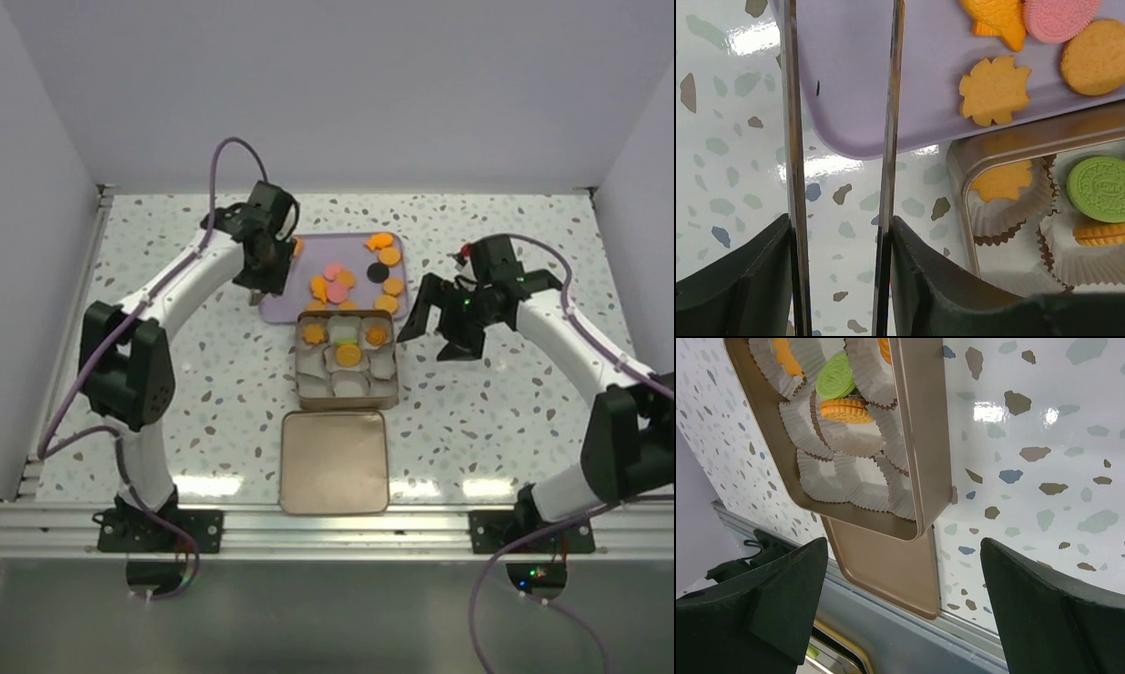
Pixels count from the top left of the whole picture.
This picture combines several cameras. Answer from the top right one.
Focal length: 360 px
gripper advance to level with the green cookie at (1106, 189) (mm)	53
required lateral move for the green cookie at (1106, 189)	right
